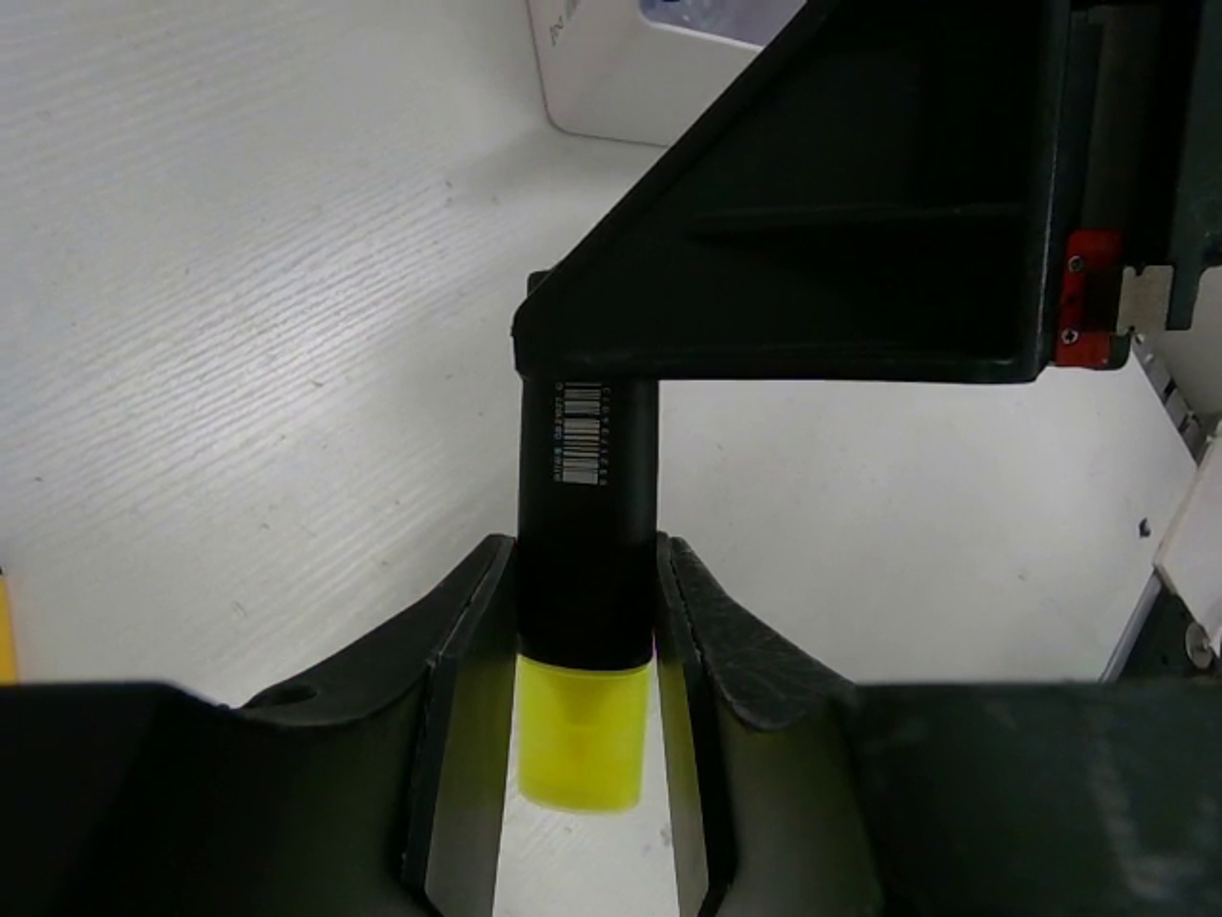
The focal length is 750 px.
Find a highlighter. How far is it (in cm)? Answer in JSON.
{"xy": [587, 480], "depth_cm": 13.1}
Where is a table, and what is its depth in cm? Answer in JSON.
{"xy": [230, 344], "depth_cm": 23.5}
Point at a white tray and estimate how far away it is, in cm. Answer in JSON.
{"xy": [611, 86], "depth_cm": 28.8}
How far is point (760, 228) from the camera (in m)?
0.11
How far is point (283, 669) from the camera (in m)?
0.23
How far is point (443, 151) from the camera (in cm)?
28.4
